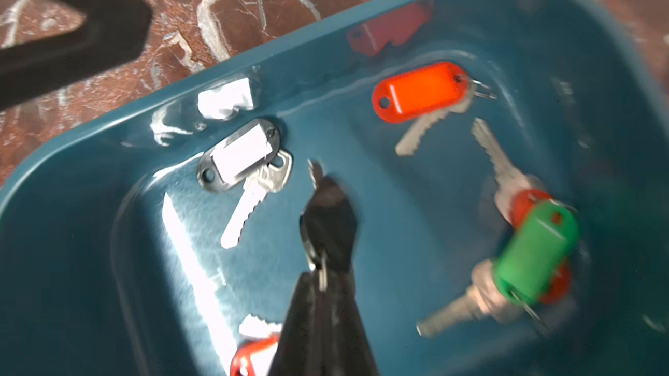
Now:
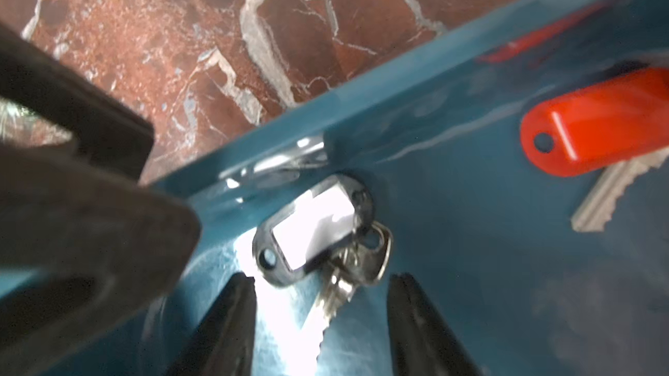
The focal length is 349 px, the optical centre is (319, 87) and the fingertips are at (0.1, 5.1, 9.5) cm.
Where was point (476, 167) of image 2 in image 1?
[345, 116]
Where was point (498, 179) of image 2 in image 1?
[358, 124]
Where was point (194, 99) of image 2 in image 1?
[159, 67]
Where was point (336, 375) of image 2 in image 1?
[250, 250]
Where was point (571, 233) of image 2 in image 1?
[396, 156]
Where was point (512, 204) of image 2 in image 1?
[364, 139]
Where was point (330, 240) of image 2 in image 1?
[251, 160]
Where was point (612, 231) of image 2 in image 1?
[417, 155]
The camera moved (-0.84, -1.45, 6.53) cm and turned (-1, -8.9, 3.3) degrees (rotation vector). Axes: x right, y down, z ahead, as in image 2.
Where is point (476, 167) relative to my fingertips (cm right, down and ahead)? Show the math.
Match in image 1: (345, 116)
Lens distortion: small
Corrected for the turn = (345, 116) rotated by (1, 8.9, -3.3) degrees = (402, 107)
Disparity in x = 402 - 476 = -74 px
Pixels from centre = 402 - 319 = 83 px
Depth = (focal length * move right - pixels from centre * move ahead) / disparity = (349 * (-0.84) - 83 * 6.53) / (-74) = (-293.16 - 541.99) / (-74) = -835.15 / (-74) = 11.3 cm
Right of the camera: about 5.1 cm
Down from the camera: about 2.4 cm
Offset = (right, down, depth) - fingertips = (5.1, 2.4, 11.3) - (0.1, 5.1, 9.5) = (5.0, -2.7, 1.8) cm
Would closing now pinch that exact spot? no
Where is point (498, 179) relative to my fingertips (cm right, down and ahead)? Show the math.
Match in image 1: (358, 124)
Lens distortion: small
Corrected for the turn = (358, 124) rotated by (1, 8.9, -3.3) degrees = (416, 115)
Disparity in x = 416 - 498 = -82 px
Pixels from centre = 416 - 319 = 97 px
Depth = (focal length * move right - pixels from centre * move ahead) / disparity = (349 * (-0.84) - 97 * 6.53) / (-82) = (-293.16 - 633.41) / (-82) = -926.57 / (-82) = 11.3 cm
Right of the camera: about 5.8 cm
Down from the camera: about 2.8 cm
Offset = (right, down, depth) - fingertips = (5.8, 2.8, 11.3) - (0.1, 5.1, 9.5) = (5.7, -2.3, 1.8) cm
Would closing now pinch that exact spot? no
